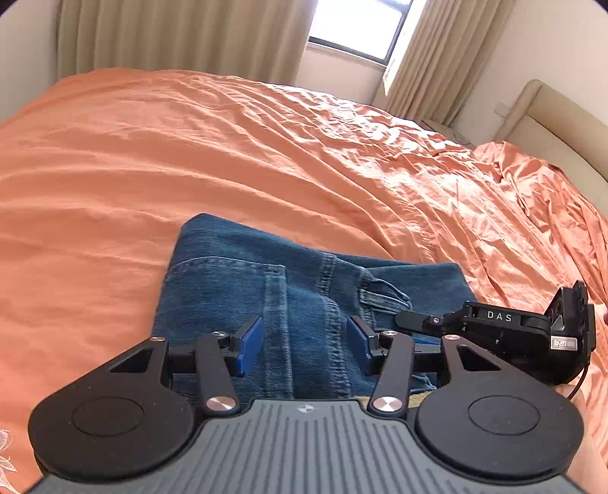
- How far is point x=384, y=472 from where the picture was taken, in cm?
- The distance between the lens and point x=384, y=472 is 4 cm.
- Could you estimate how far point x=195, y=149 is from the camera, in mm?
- Relative to the camera, point x=195, y=149 sits at a depth of 418 mm.
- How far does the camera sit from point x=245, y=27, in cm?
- Point x=245, y=27 is at a depth of 109 cm.
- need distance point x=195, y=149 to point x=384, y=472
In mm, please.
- A string stretched from point x=195, y=149 to point x=384, y=472 would measure 473 mm.
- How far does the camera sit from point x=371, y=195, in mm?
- Point x=371, y=195 appears at a camera distance of 481 mm.
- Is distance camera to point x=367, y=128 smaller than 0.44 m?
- No
